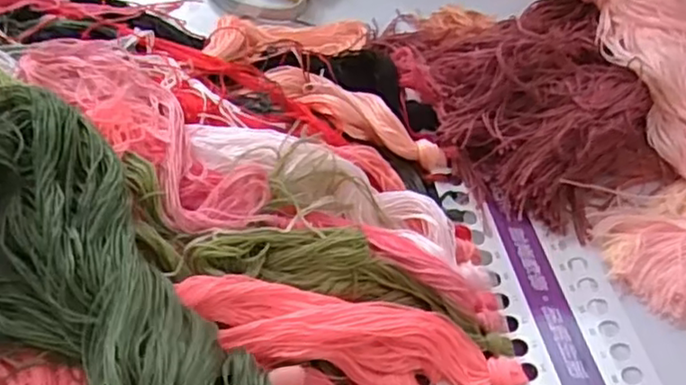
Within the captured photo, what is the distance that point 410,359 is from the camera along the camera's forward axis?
1.090ft

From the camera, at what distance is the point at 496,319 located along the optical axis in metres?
0.350

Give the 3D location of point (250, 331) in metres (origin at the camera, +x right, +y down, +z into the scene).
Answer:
(-0.044, 0.067, 0.313)

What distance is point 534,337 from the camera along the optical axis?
351 millimetres

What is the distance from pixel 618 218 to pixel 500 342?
120mm

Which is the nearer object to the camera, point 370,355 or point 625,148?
point 370,355

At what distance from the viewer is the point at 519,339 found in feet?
1.153

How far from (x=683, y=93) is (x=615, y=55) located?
48 mm

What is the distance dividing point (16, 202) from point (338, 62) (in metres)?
0.211

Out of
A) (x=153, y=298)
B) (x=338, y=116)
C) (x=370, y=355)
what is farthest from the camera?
(x=338, y=116)

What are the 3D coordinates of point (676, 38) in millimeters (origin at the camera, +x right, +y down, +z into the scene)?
(218, -101, 426)

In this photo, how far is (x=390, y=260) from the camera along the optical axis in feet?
1.126

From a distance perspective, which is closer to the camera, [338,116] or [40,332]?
[40,332]

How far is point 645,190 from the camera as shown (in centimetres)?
41.1

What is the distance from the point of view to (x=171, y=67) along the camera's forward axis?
41.8cm

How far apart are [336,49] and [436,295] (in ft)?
0.665

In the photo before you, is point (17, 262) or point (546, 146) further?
point (546, 146)

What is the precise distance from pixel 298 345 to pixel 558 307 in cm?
15.0

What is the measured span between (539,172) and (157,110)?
22.8cm

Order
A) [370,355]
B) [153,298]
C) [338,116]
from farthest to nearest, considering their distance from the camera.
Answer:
[338,116] > [370,355] > [153,298]

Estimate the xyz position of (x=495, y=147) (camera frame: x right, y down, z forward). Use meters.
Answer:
(0.093, -0.027, 0.396)

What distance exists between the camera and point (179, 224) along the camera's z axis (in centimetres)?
33.4

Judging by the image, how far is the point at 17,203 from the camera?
0.306 meters
